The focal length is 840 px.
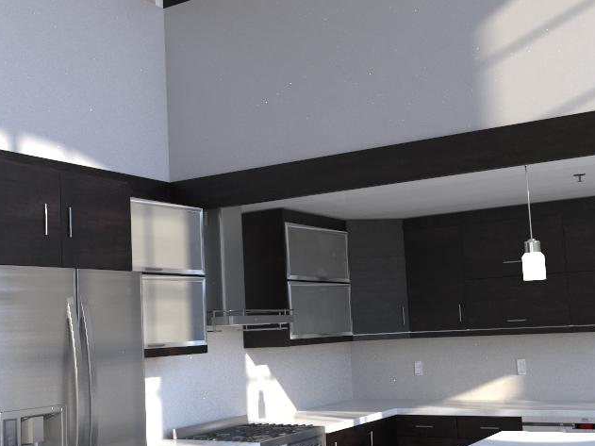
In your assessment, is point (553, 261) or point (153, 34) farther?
point (553, 261)

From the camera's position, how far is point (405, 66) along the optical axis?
4.33 meters

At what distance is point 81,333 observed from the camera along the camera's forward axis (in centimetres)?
335

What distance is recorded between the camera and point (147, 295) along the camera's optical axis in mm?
4243

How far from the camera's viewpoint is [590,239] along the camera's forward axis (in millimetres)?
5730

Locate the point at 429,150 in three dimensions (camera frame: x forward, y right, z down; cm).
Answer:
(420, 66, -36)

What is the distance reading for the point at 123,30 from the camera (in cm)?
483

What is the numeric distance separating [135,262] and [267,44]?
4.91ft

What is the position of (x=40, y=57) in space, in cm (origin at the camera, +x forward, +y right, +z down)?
(424, -132, -85)

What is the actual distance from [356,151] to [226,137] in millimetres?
868

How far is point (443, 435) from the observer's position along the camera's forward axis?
19.0ft

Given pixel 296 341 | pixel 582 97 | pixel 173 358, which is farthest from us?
pixel 296 341

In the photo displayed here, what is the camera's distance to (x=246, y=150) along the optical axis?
479 cm

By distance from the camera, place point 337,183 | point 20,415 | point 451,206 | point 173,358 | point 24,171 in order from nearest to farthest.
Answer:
point 20,415
point 24,171
point 337,183
point 173,358
point 451,206

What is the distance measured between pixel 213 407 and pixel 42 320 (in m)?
2.23

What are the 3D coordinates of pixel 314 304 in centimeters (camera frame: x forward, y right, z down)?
(575, 12, 56)

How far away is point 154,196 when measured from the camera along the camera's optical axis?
192 inches

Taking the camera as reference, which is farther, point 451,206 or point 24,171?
point 451,206

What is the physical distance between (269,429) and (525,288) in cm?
216

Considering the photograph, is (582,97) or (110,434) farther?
(582,97)

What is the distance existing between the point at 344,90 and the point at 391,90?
0.90 feet

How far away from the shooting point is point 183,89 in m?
5.06

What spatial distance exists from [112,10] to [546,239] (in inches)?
129
